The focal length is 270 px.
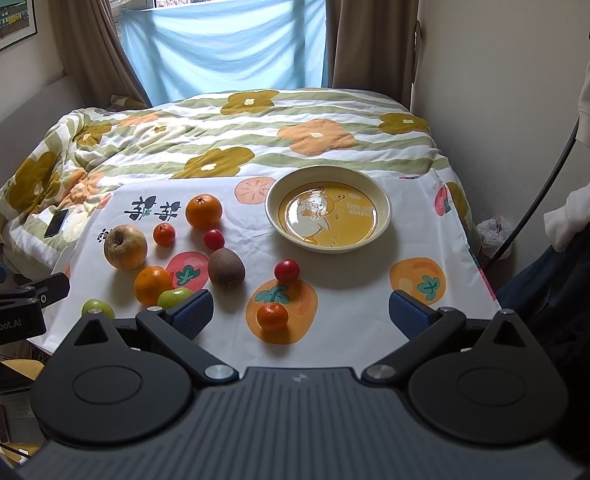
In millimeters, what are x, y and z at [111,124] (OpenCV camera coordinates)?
(-989, -543, 1140)

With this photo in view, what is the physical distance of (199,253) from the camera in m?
0.405

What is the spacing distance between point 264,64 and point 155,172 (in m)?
1.040

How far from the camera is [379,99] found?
1283mm

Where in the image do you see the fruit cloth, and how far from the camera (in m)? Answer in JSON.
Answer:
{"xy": [350, 295], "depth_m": 0.353}

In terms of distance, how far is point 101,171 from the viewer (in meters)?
0.934

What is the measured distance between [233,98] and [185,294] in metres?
1.235

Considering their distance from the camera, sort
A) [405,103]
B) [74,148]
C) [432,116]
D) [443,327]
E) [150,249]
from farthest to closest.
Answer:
1. [405,103]
2. [432,116]
3. [74,148]
4. [150,249]
5. [443,327]

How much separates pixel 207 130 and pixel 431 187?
954mm

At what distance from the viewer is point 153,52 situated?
4.330ft

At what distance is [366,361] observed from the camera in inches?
11.37

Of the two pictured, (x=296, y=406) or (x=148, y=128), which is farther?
(x=148, y=128)

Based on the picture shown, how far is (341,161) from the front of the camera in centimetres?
88.5

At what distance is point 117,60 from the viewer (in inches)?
47.72

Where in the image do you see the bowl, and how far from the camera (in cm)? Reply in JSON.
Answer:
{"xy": [381, 206], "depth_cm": 44.0}

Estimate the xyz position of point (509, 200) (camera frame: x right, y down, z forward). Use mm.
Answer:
(726, -89, 735)

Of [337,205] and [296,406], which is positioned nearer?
[296,406]

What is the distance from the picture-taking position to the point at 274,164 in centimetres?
86.8

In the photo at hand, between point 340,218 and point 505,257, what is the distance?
697 millimetres
